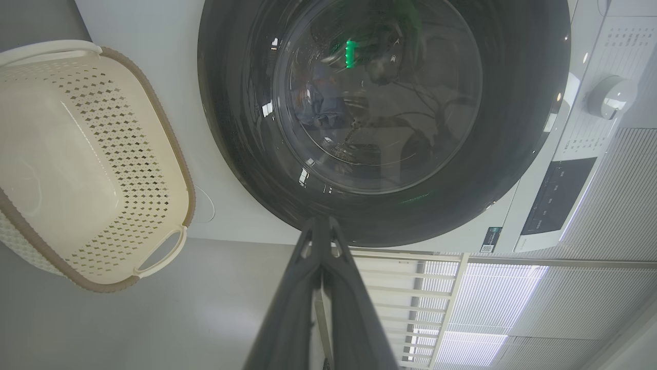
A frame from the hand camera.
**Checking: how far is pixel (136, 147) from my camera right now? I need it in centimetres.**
40.8

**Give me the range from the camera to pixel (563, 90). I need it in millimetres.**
282

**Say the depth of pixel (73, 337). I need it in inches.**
13.8

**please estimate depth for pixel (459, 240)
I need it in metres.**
0.461

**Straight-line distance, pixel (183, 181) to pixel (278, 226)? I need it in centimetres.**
19.4

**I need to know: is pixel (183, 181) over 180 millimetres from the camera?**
Yes

